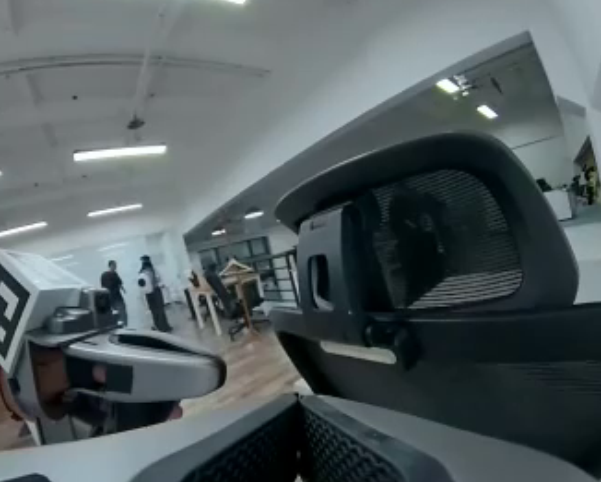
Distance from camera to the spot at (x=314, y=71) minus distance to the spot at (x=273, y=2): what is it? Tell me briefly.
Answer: Looks like 0.63 m.
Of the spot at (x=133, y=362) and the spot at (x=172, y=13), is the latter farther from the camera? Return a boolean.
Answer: true
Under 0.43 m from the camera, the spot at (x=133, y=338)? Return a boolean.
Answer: true
